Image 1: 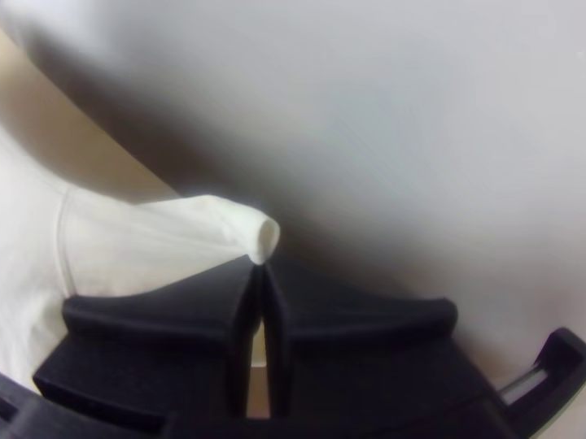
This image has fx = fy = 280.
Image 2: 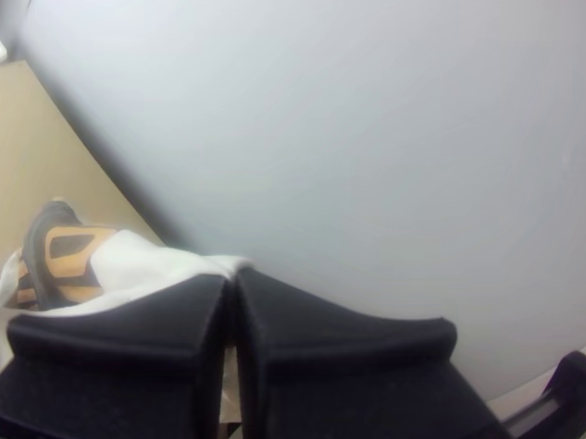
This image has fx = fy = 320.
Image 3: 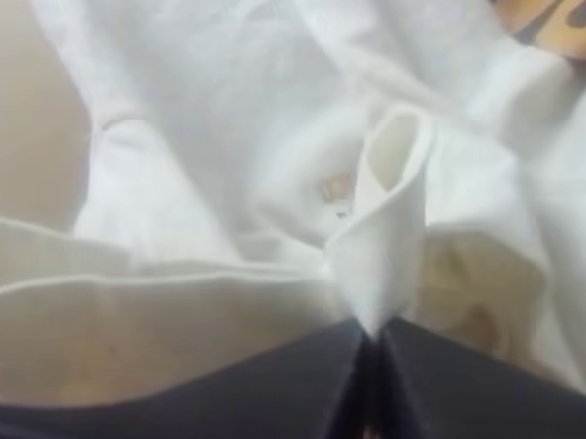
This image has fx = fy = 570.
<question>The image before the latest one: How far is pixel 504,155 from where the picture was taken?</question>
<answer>419 millimetres</answer>
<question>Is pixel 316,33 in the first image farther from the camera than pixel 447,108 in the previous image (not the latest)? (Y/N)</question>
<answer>N</answer>
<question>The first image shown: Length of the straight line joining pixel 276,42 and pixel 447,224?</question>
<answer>241 millimetres</answer>
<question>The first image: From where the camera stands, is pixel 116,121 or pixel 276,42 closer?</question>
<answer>pixel 276,42</answer>
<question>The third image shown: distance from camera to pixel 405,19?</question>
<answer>243 millimetres</answer>
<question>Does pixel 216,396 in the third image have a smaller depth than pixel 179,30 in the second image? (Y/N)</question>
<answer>Y</answer>
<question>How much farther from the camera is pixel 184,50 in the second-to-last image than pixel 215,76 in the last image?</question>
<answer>278 millimetres</answer>
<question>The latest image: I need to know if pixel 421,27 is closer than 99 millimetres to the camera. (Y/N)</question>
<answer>N</answer>
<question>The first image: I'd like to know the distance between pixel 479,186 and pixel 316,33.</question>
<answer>196 millimetres</answer>
